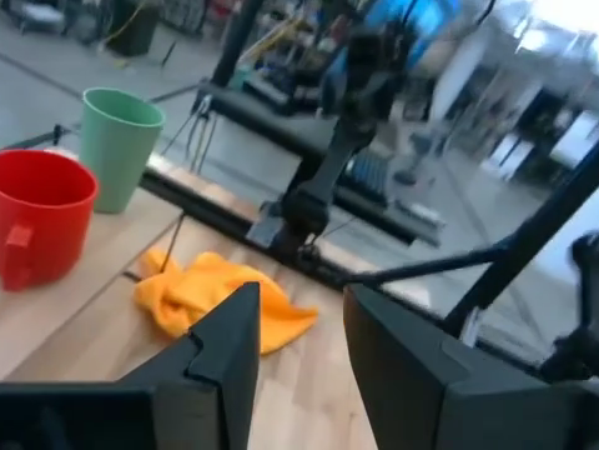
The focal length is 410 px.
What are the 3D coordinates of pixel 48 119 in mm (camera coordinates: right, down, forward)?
(-1515, -636, 2308)

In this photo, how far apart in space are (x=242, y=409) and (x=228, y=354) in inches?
0.74

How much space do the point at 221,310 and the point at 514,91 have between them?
16.041 feet

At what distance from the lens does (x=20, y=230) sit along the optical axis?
28.4 cm

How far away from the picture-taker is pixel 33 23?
332.3 cm

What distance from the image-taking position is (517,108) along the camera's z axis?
427.9 centimetres

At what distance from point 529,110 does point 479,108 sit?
1.494 feet

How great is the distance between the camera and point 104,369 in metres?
0.471

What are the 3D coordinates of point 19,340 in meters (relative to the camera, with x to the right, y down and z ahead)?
(-0.224, 0.092, 0.301)

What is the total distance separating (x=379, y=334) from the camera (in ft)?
0.266

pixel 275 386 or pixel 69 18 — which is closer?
pixel 275 386

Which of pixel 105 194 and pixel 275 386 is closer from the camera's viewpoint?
pixel 105 194

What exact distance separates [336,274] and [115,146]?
0.738 meters

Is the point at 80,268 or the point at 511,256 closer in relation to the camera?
the point at 80,268

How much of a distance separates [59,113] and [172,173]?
1.837 metres

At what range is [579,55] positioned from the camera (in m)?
4.049

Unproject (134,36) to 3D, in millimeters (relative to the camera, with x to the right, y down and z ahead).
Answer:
(-1561, -1770, 3686)

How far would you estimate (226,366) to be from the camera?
6.2 cm

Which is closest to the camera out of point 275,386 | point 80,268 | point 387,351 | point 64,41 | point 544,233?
point 387,351

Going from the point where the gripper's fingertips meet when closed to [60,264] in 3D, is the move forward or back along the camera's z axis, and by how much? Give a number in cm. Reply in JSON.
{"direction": "forward", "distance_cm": 22.2}

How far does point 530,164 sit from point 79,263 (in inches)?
188.72

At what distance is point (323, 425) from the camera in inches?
22.97

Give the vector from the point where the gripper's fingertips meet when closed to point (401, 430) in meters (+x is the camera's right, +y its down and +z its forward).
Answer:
(0.017, 0.017, -0.036)

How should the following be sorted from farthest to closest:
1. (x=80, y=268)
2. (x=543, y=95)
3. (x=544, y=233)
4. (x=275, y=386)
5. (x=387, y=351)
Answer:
(x=543, y=95), (x=544, y=233), (x=275, y=386), (x=80, y=268), (x=387, y=351)

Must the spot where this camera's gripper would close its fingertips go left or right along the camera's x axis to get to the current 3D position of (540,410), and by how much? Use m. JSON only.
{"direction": "right", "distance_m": 0.023}

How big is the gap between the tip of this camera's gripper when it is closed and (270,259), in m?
0.897

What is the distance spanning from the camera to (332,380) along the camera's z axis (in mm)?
660
